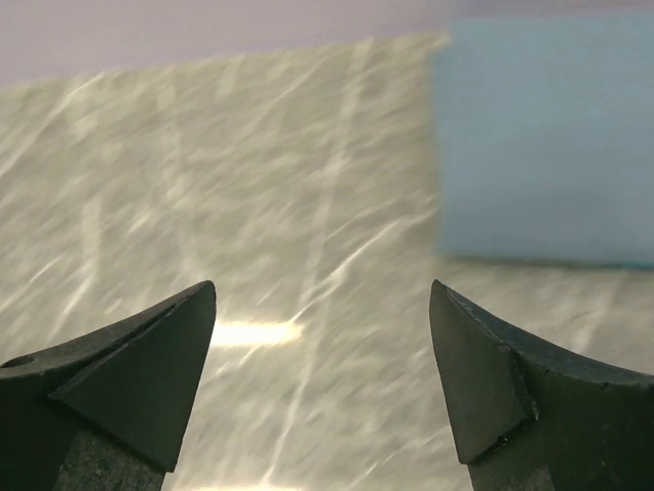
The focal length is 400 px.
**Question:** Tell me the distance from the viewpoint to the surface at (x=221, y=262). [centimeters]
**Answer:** 40.9 cm

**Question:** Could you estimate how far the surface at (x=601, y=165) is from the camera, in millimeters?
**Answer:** 348 mm

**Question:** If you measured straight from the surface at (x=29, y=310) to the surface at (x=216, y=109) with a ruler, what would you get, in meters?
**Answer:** 0.294 m

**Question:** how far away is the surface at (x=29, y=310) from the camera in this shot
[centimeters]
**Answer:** 41.8 cm

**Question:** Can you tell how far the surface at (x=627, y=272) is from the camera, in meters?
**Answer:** 0.363 m

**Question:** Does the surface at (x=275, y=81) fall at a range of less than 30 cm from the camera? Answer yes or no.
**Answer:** no

